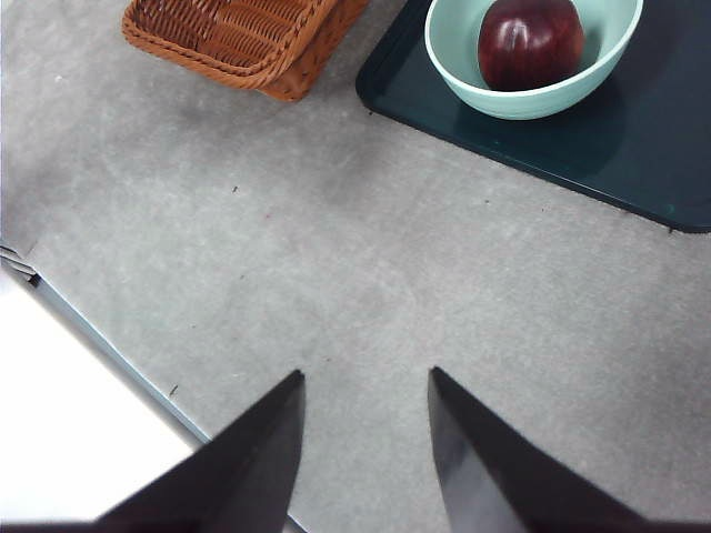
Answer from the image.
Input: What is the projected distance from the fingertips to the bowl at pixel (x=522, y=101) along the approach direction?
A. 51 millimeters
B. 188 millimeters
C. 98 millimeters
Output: B
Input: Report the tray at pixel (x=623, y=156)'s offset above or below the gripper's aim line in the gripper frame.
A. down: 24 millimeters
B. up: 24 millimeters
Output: B
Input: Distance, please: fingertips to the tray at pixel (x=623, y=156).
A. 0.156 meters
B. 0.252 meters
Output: B
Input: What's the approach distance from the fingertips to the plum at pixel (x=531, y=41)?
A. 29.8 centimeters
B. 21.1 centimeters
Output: B
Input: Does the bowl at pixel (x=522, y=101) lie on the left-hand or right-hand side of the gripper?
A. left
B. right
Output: B
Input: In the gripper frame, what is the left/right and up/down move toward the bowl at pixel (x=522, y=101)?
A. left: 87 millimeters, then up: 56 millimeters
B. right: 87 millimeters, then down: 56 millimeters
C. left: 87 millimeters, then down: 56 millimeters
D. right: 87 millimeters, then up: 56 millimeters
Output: D
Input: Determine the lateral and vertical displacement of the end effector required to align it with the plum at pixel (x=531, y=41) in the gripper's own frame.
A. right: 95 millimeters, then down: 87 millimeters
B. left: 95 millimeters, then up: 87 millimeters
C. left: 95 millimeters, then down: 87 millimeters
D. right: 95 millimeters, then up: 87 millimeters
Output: D
